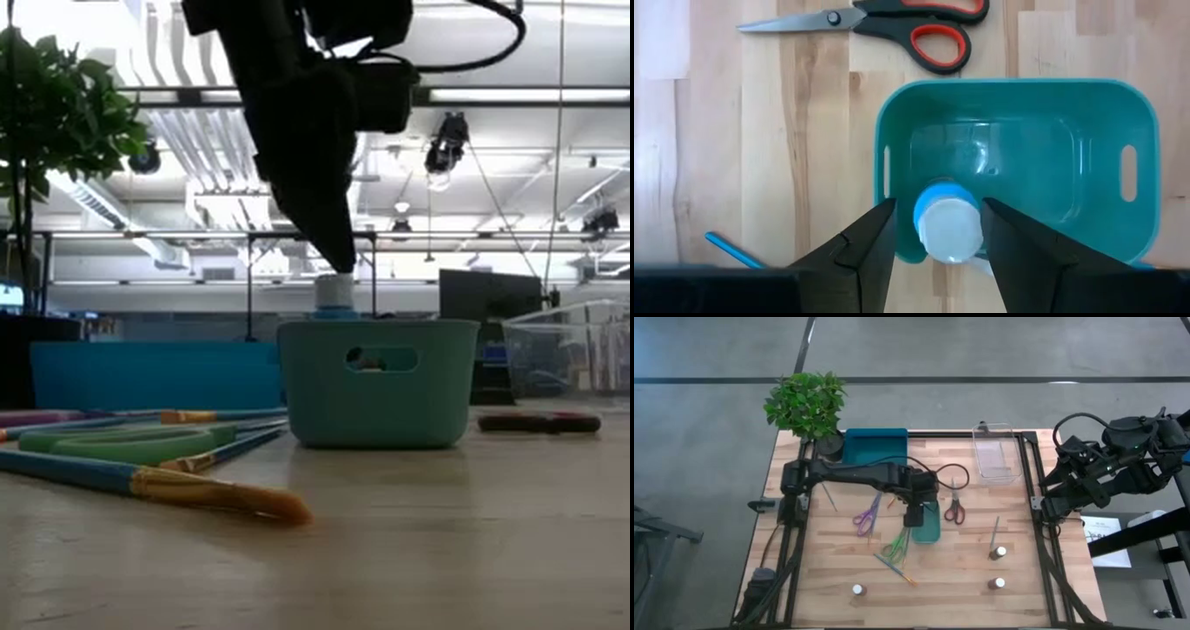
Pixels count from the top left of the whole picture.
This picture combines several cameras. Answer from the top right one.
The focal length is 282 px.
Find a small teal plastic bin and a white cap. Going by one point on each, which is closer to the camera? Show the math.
Small teal plastic bin: pixel (1016, 84), depth: about 15.9 cm
White cap: pixel (947, 230), depth: about 11.3 cm
Compare the depths: 11.3 < 15.9
Closer: white cap
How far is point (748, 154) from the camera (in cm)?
22.4
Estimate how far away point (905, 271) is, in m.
0.216
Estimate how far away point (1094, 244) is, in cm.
17.3
